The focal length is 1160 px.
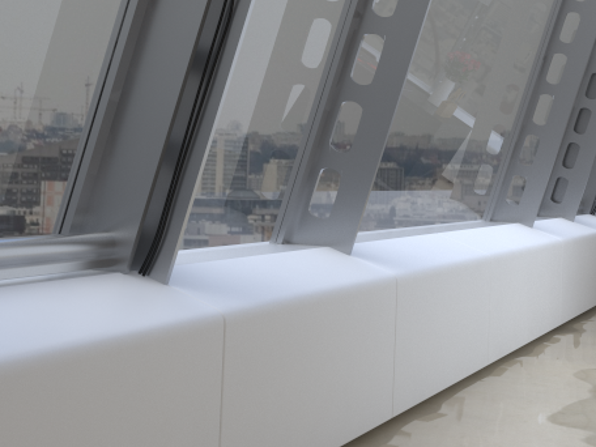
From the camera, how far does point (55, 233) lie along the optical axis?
343cm

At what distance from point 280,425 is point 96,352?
1.15 m

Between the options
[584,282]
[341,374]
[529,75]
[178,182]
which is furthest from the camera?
[584,282]

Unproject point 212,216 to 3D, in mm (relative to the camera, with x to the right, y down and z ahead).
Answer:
(-318, -28, 4312)

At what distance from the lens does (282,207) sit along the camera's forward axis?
4.87 metres

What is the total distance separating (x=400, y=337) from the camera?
487cm

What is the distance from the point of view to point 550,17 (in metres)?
7.86

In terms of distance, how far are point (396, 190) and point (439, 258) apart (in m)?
0.69

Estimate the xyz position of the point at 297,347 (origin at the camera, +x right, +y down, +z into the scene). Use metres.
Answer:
(0.00, 0.40, 3.88)

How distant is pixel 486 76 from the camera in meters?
6.95

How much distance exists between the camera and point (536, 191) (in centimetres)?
803

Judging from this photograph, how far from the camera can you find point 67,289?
3083mm

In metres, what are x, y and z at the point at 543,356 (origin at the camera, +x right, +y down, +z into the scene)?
(1.45, 0.78, 6.99)

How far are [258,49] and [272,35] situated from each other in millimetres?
100

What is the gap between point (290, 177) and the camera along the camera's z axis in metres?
4.84

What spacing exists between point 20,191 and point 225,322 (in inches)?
27.5

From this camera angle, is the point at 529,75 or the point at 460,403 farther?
the point at 529,75

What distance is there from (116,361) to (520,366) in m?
4.10

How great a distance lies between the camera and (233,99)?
4134 mm

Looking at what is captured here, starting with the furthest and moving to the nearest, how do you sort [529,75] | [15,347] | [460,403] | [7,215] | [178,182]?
[529,75]
[460,403]
[178,182]
[7,215]
[15,347]

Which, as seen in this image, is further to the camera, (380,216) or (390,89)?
(380,216)

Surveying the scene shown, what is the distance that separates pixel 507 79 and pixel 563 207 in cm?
238

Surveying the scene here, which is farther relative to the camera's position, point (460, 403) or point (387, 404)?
point (460, 403)
